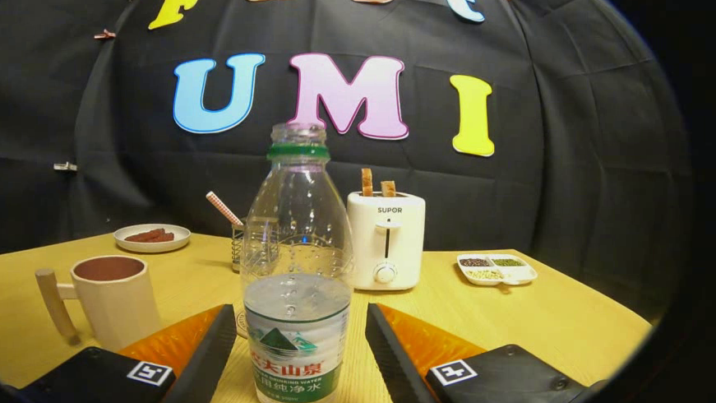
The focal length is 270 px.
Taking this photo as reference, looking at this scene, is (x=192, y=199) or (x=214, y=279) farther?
(x=192, y=199)

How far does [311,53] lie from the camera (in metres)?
0.696

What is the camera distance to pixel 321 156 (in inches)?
5.53

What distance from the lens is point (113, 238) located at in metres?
0.489

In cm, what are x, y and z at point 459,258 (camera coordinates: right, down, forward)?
(20.8, 12.9, 50.9)

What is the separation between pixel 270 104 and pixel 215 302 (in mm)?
626

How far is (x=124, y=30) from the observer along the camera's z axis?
0.613m

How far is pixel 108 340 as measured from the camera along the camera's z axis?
0.369ft

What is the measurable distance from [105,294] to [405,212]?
358 millimetres

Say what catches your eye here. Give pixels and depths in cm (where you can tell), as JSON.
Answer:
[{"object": "bottle", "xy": [297, 288], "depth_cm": 12.1}, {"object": "table", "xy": [545, 319]}, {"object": "cup", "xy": [113, 300], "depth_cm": 12.1}]

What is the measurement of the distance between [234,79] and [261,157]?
311mm

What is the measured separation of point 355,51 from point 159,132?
704 millimetres

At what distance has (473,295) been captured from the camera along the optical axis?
37.2 cm

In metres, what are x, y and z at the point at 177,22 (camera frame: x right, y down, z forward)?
(-0.658, -0.833, 0.650)

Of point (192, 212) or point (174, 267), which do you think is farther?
point (192, 212)

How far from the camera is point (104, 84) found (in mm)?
629

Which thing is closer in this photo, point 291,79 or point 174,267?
point 174,267

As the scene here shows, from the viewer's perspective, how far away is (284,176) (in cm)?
13.2
